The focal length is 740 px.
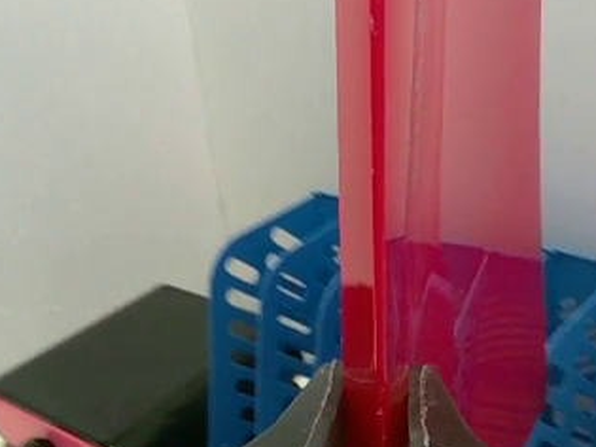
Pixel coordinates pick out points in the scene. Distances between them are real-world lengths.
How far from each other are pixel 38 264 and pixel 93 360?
0.881 feet

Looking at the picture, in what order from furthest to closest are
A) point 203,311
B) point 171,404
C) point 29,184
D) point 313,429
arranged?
1. point 29,184
2. point 203,311
3. point 171,404
4. point 313,429

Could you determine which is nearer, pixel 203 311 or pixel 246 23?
pixel 203 311

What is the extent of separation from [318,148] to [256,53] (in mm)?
122

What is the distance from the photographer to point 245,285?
1.838ft

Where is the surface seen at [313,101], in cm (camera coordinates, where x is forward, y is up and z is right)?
(72.7, 11.5, 1.7)

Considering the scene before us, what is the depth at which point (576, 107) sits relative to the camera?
0.461 m

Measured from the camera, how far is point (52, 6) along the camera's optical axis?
81.2cm

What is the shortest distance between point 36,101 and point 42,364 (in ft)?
1.007

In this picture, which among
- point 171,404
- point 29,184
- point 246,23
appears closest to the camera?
point 171,404

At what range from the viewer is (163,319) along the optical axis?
0.696 m

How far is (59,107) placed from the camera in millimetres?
843

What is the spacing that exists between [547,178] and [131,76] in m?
0.528

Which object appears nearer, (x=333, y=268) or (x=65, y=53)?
(x=333, y=268)

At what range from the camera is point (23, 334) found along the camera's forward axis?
0.892 meters

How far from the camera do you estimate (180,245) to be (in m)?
0.959

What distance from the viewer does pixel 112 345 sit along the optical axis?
0.665 m

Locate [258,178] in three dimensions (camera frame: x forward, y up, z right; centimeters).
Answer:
(86.9, 4.9, -4.2)

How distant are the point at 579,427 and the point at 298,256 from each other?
0.222 metres

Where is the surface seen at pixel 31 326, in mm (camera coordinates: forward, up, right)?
(894, -120, -302)

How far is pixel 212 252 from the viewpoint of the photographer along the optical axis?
0.984 m

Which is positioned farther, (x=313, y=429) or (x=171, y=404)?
(x=171, y=404)

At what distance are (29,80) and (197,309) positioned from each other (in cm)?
30.8
